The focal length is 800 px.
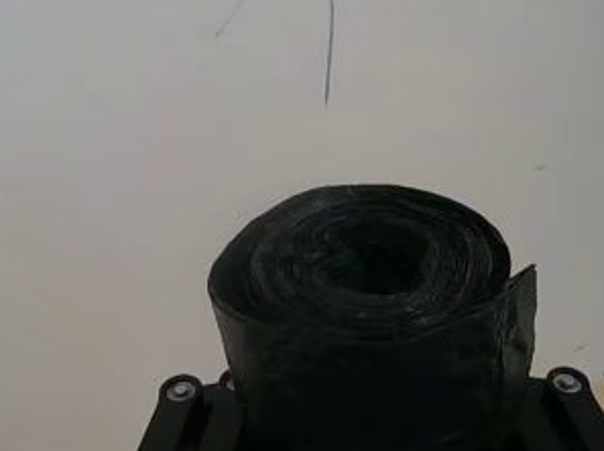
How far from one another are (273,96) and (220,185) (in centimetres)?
5.6

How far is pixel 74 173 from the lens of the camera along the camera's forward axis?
361 mm

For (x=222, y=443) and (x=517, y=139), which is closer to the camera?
(x=222, y=443)

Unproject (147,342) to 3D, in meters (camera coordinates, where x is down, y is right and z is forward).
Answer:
(0.058, -0.077, 0.405)

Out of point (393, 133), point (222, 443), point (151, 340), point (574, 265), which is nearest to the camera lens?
point (222, 443)

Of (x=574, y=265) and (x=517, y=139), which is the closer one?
(x=517, y=139)

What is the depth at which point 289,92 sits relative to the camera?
435mm

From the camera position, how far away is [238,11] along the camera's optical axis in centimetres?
40.2

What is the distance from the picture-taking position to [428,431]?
0.431ft

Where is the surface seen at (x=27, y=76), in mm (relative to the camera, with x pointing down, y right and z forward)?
(-62, -114, 338)

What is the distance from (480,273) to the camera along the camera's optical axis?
136mm

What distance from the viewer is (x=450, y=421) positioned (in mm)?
132

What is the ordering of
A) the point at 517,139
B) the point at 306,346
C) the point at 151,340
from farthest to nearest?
the point at 517,139
the point at 151,340
the point at 306,346

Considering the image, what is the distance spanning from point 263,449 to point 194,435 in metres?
0.016

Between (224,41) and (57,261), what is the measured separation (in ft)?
0.438

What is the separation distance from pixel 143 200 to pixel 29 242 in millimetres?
58

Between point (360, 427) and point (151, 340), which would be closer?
point (360, 427)

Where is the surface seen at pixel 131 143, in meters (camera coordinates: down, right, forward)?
(-0.038, -0.079, 0.377)

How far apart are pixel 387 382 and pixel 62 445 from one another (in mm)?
298

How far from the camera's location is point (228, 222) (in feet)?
1.398

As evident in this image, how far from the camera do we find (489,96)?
0.554m

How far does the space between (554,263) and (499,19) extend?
0.219 m

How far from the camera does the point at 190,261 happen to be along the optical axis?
1.356 ft
